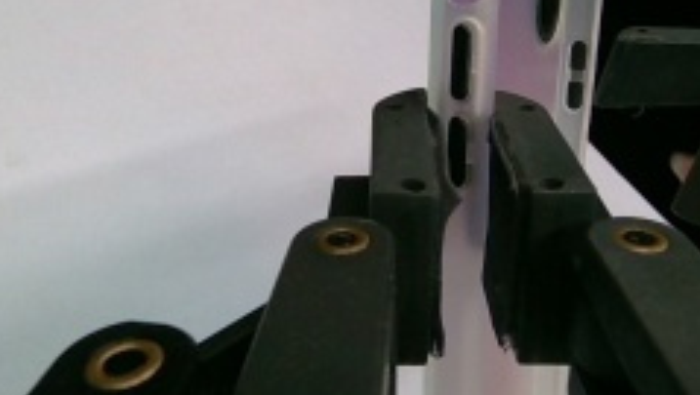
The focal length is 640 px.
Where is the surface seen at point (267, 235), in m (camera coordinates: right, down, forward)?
(-0.038, 0.018, 0.313)

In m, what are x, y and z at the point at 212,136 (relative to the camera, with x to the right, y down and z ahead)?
(-0.070, -0.032, 0.335)

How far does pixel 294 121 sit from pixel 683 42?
0.234 meters

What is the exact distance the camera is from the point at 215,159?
1.068ft

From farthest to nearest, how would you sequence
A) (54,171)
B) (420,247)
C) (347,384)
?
(54,171), (420,247), (347,384)

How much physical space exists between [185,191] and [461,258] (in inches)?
8.68

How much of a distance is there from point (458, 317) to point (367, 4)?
1.390ft

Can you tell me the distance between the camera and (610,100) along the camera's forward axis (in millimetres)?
183

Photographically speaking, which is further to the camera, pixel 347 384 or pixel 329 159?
pixel 329 159

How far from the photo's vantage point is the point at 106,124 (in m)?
0.308

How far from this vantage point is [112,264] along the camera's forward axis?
0.268 m

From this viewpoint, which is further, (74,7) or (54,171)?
(74,7)

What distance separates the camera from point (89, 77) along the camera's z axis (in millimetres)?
320

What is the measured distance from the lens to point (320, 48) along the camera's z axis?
0.428 meters

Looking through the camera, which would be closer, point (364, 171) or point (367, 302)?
point (367, 302)

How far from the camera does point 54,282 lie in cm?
25.3

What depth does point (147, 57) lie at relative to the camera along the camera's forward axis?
1.138ft

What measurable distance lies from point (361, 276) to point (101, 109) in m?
0.275

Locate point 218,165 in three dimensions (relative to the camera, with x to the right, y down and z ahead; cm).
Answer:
(-6.5, -1.7, 32.5)

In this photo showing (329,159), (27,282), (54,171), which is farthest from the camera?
(329,159)

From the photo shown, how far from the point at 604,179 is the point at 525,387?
390mm

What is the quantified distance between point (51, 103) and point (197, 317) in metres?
0.122

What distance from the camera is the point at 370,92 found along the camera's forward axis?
0.425 metres
